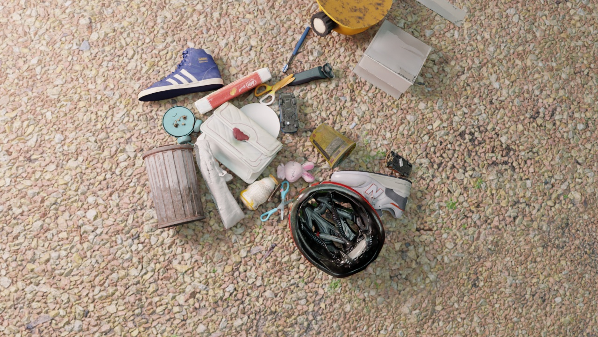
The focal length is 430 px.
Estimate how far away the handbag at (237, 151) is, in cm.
115.1
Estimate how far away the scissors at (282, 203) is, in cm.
116.6
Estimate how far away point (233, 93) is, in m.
1.181
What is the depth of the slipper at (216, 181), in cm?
112.3
